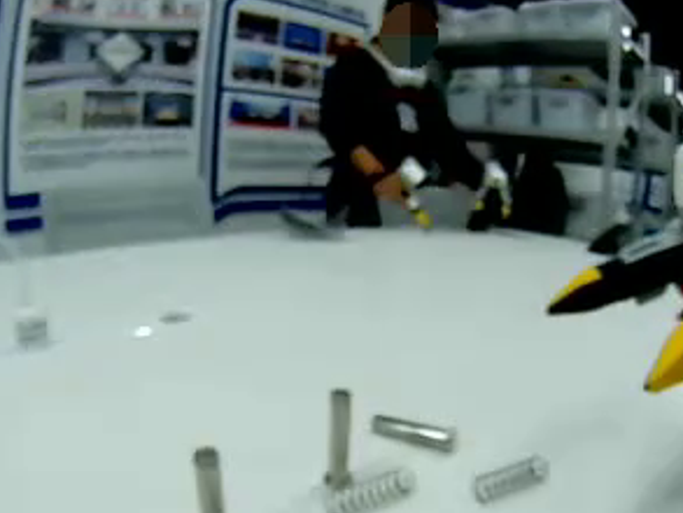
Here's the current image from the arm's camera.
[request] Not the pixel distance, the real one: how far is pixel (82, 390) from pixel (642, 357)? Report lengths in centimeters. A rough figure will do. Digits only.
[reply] 58
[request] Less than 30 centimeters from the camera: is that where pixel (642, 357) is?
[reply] No.
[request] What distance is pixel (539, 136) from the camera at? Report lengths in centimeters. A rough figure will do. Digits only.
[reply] 245
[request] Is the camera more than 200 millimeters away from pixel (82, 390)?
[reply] Yes.
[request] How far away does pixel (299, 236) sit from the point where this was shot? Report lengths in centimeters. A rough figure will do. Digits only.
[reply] 121
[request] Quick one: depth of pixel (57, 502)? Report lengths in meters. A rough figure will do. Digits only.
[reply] 0.21
